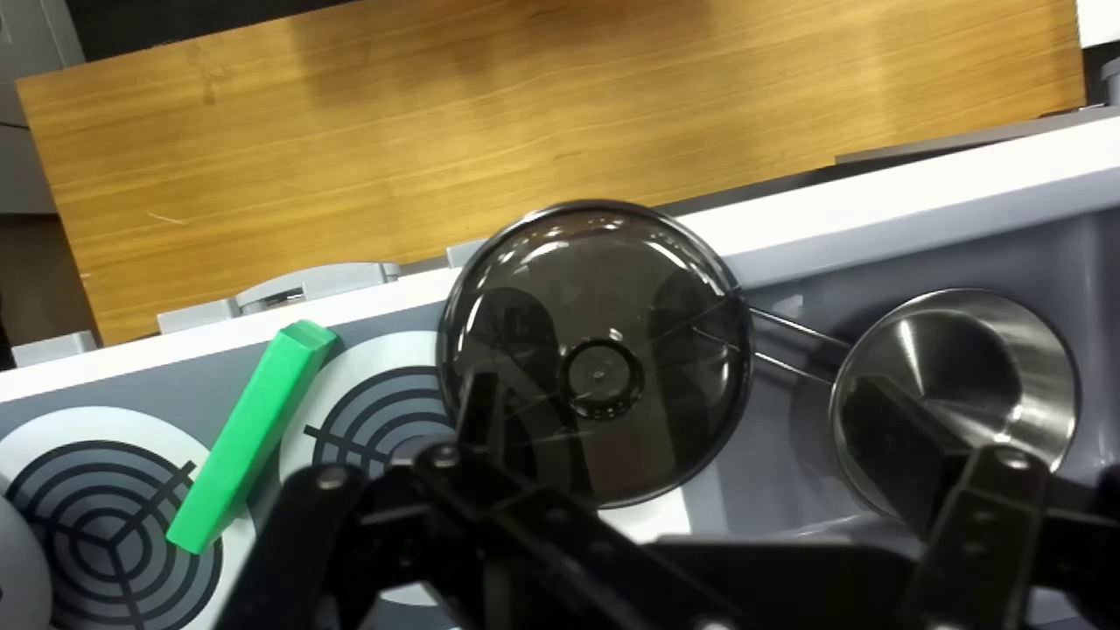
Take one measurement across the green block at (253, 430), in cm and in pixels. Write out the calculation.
Real size ~ 9.5 cm
Edges: (186, 551), (313, 323)
Apparent size = sqrt((313 - 186)**2 + (551 - 323)**2) = 261 px
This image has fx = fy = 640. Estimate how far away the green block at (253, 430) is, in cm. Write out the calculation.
Distance = focal length * real size / apparent size = 640 * 9.5 / 261 = 23.3 cm
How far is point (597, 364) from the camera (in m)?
0.235
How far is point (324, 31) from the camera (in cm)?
74.0
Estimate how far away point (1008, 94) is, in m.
0.756
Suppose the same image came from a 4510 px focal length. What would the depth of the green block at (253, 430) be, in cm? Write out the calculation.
Distance = focal length * real size / apparent size = 4510 * 9.5 / 261 = 164.2 cm
